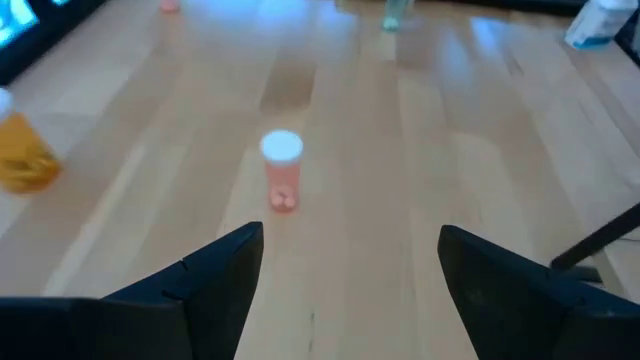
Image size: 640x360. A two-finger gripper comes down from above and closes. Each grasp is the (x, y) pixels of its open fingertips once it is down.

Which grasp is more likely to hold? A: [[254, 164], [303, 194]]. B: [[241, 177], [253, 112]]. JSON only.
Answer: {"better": "A", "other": "slips"}

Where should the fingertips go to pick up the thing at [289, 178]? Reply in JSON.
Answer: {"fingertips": [[248, 176], [316, 174]]}

